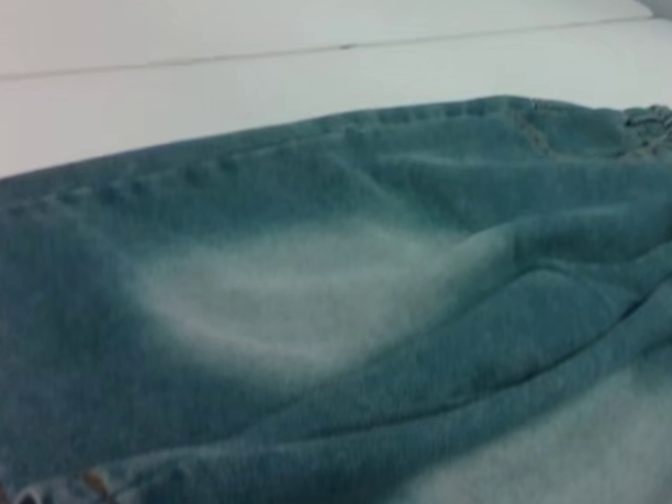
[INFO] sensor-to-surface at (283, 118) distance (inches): 19.2
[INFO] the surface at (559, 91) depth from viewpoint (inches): 25.1
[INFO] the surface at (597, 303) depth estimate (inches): 14.6
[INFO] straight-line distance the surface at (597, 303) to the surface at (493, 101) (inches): 8.4
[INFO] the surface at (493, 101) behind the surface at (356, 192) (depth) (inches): 4.4
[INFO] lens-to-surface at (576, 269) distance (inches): 15.7
